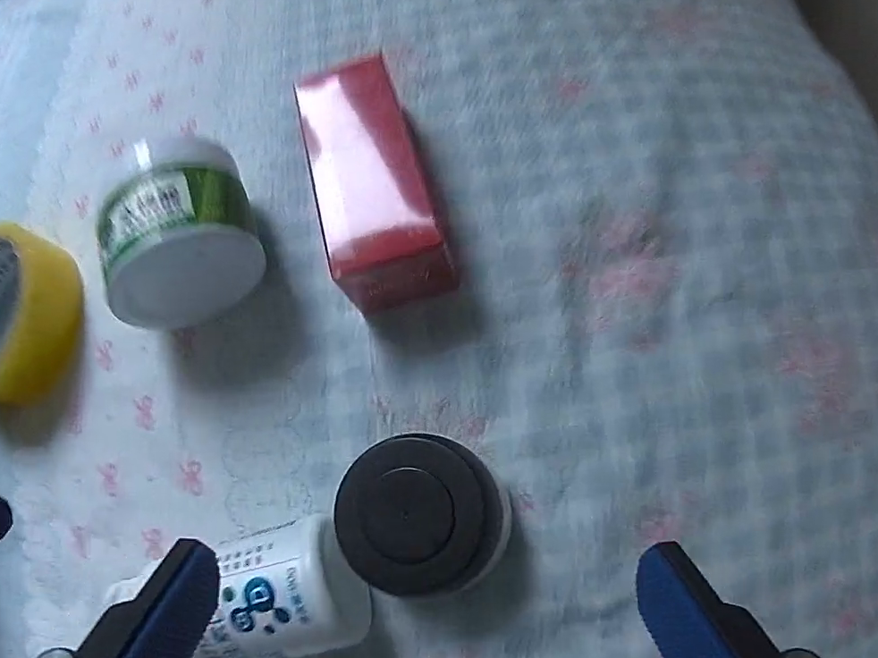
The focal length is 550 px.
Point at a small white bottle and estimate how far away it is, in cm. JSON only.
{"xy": [291, 600], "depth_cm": 16.6}
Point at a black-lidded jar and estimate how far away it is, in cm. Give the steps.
Location: (420, 511)
Edges: (359, 457), (480, 578)
Size in the image = sqrt((480 - 359)^2 + (578 - 457)^2) = 171 px
Real size ≈ 5.5 cm
Depth = focal length * real size / size in the image = 550 * 5.5 / 171 = 17.7 cm
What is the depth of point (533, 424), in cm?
20.5
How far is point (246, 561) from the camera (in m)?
0.175
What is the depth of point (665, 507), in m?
0.190
